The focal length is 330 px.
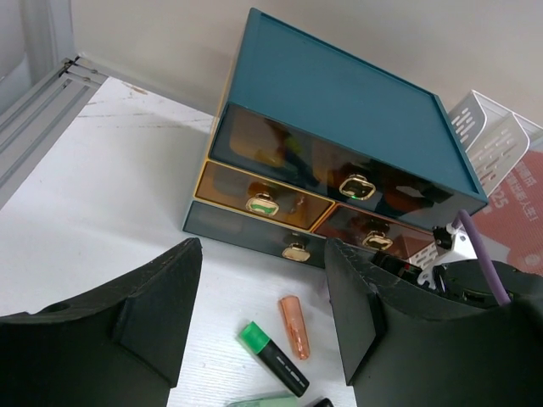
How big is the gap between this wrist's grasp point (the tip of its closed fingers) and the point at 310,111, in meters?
0.241

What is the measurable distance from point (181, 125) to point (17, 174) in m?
0.259

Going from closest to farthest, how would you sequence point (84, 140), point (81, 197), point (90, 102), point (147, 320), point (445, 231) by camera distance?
point (147, 320) → point (445, 231) → point (81, 197) → point (84, 140) → point (90, 102)

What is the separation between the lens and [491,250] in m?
0.525

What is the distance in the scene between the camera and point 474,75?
581mm

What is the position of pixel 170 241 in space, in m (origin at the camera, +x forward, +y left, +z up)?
(0.458, 0.142, -0.045)

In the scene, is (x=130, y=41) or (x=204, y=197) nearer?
(x=204, y=197)

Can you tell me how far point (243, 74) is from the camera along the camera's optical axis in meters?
0.340

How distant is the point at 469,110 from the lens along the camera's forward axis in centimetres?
48.5

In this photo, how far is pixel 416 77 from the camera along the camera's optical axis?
594 millimetres

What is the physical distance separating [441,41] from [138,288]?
62.9 centimetres

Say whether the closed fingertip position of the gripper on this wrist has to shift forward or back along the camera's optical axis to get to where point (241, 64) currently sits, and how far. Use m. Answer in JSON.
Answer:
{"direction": "forward", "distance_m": 0.198}

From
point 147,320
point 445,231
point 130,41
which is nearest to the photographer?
point 147,320

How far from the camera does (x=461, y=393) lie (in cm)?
4.7

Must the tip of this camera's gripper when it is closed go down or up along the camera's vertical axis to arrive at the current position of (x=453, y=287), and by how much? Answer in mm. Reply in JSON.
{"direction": "down", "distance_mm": 47}

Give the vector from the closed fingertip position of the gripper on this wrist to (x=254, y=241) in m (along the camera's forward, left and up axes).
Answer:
(0.328, 0.023, -0.031)

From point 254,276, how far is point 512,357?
1.479 feet

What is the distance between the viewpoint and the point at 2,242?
374mm

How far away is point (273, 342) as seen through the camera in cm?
42.0

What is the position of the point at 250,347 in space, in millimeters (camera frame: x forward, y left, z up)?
(408, 29, -171)

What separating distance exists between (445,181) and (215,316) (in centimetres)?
32.4

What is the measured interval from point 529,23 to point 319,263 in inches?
19.58

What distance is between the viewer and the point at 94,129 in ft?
1.698

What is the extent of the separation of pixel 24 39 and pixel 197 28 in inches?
12.95

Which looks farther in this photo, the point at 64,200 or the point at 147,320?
the point at 64,200

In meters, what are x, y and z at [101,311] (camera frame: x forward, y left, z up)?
(0.069, 0.036, -0.022)

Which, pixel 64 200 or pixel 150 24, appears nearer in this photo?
pixel 64 200
